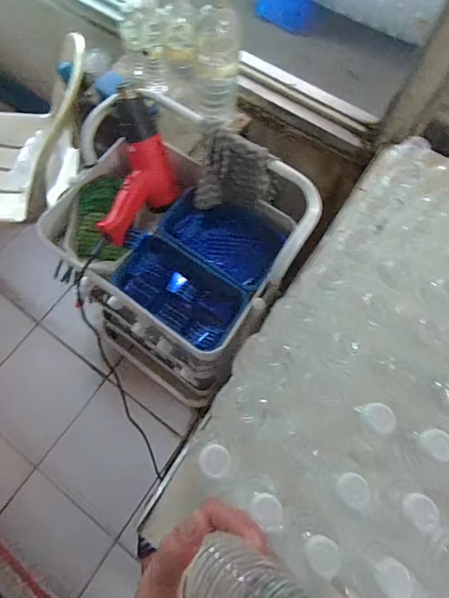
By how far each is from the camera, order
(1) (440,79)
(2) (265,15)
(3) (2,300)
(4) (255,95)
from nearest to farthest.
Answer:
1. (1) (440,79)
2. (4) (255,95)
3. (3) (2,300)
4. (2) (265,15)

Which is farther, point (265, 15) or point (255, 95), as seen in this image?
point (265, 15)

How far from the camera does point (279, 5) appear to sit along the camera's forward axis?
1.883 metres

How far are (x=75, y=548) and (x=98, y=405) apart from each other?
0.353 metres

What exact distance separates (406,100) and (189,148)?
0.425m

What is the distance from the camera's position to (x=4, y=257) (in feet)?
4.284

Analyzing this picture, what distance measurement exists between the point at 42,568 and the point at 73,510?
137mm

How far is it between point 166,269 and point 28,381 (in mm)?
762

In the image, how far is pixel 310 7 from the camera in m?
1.828

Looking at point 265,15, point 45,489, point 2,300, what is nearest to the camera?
point 45,489

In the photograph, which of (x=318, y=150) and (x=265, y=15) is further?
(x=265, y=15)

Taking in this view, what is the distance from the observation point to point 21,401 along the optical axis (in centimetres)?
122.8

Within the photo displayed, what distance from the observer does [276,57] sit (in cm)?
217.9

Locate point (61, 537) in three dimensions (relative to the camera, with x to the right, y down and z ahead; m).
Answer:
(-0.438, 0.622, 1.182)

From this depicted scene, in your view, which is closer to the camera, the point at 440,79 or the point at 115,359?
the point at 440,79

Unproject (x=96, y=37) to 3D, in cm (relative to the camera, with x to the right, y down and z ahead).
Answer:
(-32.4, -65.9, 91.0)

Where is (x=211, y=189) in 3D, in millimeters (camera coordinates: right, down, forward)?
(-24, -212, 735)

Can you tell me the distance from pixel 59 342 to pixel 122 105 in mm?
876

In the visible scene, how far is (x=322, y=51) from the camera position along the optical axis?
6.542 ft

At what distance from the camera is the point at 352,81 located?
2008mm

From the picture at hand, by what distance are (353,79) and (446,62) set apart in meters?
1.718

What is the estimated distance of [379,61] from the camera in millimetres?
1835

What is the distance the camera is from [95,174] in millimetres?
715
